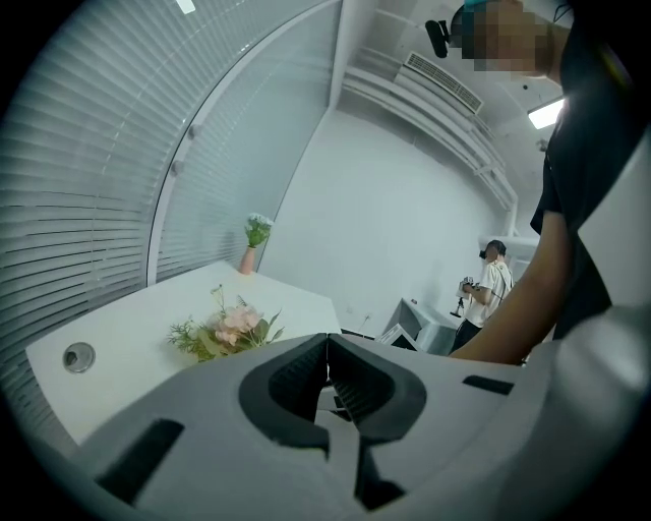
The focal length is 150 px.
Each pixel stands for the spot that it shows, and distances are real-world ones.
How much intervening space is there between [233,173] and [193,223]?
27.0 centimetres

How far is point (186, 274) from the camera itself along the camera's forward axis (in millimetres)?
443

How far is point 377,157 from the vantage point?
1523mm

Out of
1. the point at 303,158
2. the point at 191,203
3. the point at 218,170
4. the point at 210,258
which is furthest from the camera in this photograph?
the point at 303,158

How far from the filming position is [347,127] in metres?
1.453

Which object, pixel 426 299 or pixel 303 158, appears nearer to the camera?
pixel 303 158

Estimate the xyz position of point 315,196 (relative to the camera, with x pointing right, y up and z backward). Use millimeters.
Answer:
(-86, 624, -1486)

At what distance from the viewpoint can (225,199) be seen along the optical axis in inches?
22.76

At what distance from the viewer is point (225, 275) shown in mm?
583

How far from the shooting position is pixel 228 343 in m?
0.183

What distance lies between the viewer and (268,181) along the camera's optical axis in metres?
0.920

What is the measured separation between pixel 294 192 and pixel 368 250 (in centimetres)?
98.9

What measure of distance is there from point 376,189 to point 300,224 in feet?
3.020

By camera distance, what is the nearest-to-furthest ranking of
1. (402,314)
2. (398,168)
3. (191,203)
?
1. (191,203)
2. (398,168)
3. (402,314)

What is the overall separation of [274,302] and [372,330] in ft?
5.464

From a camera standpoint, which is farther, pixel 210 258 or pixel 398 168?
pixel 398 168

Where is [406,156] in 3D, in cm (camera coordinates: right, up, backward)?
(101.1, 126.5, -155.5)

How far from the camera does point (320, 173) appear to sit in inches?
57.56

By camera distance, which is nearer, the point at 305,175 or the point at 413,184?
the point at 305,175

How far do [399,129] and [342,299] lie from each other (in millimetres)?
2264

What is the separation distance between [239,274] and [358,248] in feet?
4.093

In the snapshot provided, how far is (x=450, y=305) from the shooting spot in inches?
74.20

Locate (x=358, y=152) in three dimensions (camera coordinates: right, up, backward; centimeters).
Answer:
(38.2, 119.1, -149.3)
